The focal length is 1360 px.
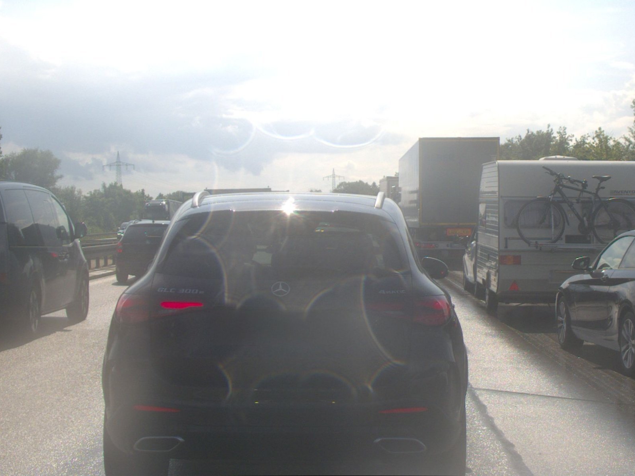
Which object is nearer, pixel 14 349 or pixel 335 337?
pixel 335 337

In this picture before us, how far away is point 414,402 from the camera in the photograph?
625 cm

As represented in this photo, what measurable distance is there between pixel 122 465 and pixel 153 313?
70cm

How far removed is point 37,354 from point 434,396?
9.92 meters

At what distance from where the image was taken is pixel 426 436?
247 inches

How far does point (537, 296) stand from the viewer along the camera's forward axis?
19.9 metres

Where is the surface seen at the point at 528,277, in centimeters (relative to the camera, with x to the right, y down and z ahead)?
(306, 57, 1970)

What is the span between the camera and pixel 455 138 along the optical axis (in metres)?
42.6

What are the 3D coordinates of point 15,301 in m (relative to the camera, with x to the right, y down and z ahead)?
(-3.48, 0.73, 15.68)

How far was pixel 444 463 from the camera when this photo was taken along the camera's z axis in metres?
6.25

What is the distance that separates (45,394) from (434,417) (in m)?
6.21

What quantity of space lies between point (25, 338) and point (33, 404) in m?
4.65

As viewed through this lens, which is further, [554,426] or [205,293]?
[554,426]

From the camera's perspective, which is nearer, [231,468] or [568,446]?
[231,468]

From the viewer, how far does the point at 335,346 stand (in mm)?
6309

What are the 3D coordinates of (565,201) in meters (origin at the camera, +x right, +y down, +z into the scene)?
(3.58, -0.52, 19.57)

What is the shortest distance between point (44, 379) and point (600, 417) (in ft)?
17.6

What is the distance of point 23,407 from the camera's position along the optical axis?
11076mm

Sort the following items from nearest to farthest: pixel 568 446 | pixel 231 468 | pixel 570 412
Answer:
1. pixel 231 468
2. pixel 568 446
3. pixel 570 412

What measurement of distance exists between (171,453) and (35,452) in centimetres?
285

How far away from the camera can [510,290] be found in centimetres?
1983

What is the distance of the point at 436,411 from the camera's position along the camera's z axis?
6284mm

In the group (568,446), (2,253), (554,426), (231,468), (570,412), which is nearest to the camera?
(231,468)
